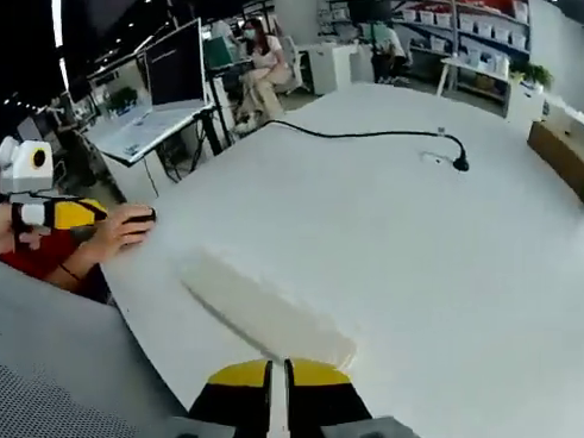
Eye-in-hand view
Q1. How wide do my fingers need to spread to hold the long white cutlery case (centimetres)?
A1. About 7.1 cm.

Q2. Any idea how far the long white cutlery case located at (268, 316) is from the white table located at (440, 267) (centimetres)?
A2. Straight line: 22.8 cm.

